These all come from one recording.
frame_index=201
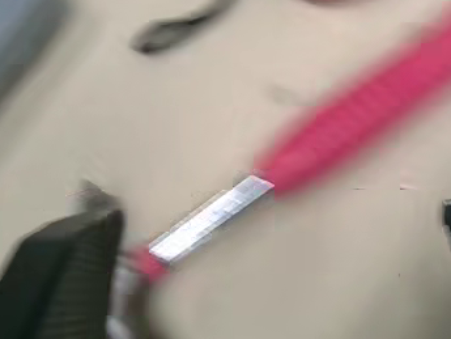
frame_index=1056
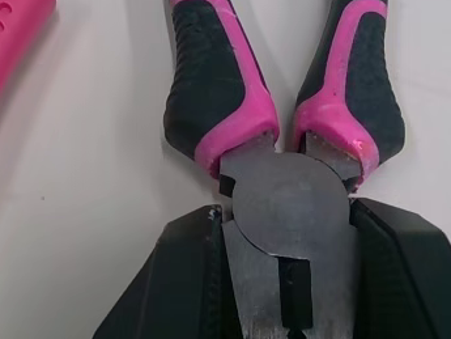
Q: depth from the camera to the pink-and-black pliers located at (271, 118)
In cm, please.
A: 9.9
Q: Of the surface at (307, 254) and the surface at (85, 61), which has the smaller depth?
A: surface at (307, 254)
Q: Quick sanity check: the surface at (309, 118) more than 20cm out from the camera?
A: Nope.
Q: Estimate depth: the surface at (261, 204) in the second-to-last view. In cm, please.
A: 18.1
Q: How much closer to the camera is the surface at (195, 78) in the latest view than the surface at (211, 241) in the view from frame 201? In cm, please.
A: 8.3
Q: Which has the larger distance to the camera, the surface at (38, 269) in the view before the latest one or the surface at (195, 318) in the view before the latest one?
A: surface at (195, 318) in the view before the latest one
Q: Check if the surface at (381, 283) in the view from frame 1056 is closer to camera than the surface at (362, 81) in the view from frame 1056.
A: Yep.
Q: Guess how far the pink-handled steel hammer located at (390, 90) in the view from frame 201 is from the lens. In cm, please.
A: 16.9
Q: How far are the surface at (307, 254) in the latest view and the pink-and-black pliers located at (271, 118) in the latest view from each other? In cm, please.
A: 2.9
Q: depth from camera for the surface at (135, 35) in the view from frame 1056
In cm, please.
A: 12.7
